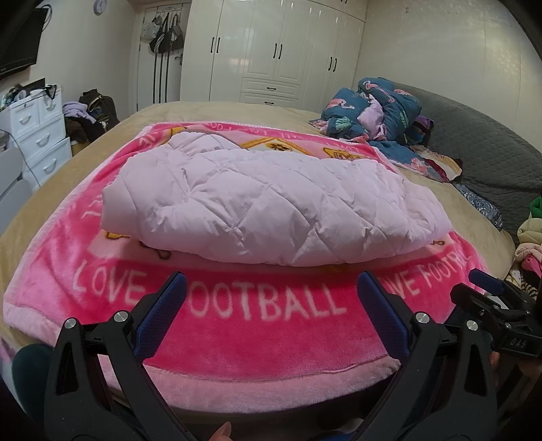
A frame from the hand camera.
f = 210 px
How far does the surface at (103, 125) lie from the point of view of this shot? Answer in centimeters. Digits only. 124
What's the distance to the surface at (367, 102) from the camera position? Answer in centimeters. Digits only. 111
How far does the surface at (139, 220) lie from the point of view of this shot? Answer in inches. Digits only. 8
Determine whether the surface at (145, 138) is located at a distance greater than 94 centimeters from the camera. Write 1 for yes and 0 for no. 0
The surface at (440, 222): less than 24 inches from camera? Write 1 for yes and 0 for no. 1
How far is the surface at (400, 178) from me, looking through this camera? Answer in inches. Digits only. 16
